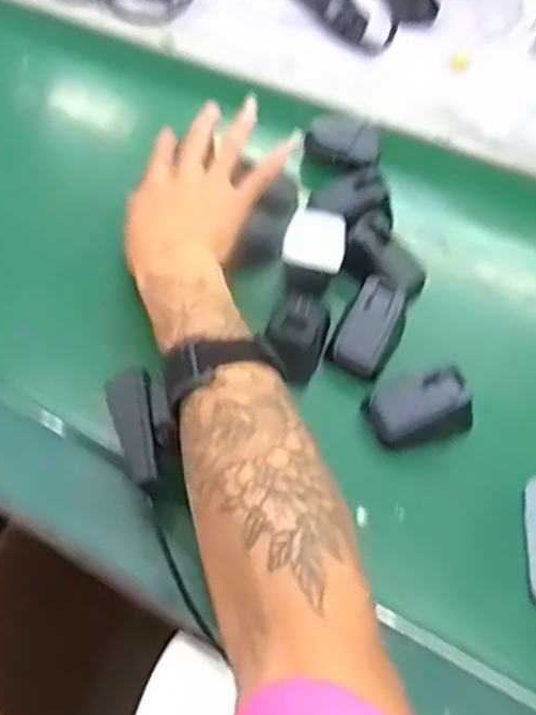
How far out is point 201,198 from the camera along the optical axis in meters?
0.497

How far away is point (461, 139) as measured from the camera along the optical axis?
0.648 metres

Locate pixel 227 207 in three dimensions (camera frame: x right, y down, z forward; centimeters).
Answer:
(-3.0, -11.2, 50.1)

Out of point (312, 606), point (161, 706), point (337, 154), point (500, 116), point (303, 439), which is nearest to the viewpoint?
point (312, 606)

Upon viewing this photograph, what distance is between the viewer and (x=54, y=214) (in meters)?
1.192

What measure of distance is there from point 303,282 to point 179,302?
0.145 metres

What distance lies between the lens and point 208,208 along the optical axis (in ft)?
1.625

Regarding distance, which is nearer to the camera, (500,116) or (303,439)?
(303,439)

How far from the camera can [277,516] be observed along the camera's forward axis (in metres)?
0.325

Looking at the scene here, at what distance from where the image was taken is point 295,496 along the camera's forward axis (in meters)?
0.333

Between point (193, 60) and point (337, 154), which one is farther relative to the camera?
point (193, 60)

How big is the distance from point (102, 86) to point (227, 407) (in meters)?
1.085

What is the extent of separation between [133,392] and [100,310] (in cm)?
81.4

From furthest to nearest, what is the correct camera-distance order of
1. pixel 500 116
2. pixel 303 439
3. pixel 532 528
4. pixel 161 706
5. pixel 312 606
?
pixel 500 116
pixel 532 528
pixel 161 706
pixel 303 439
pixel 312 606

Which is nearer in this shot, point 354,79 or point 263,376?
point 263,376

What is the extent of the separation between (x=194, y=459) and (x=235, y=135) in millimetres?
274

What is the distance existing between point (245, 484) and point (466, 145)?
44.7 centimetres

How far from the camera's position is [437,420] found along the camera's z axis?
48.4cm

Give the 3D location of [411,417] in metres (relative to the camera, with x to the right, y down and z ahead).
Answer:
(0.091, 0.033, 0.482)

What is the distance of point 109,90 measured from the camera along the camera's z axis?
1.259m

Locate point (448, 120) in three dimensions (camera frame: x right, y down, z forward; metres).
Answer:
(0.175, -0.231, 0.660)

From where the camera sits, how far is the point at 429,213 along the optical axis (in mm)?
594

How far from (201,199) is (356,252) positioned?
0.429ft
